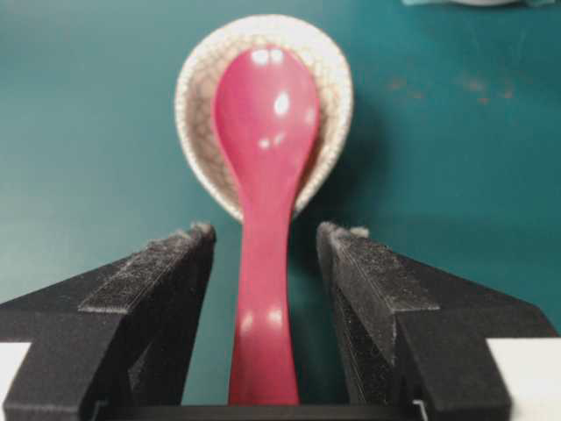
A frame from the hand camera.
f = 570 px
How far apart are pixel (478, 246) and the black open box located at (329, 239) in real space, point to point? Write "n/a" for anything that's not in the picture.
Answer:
n/a
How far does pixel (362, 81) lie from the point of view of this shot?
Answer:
roughly 23.2 centimetres
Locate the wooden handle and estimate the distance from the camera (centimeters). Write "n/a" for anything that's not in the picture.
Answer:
n/a
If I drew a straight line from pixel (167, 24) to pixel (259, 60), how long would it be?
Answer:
roughly 7.2 centimetres
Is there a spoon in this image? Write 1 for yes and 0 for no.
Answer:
1
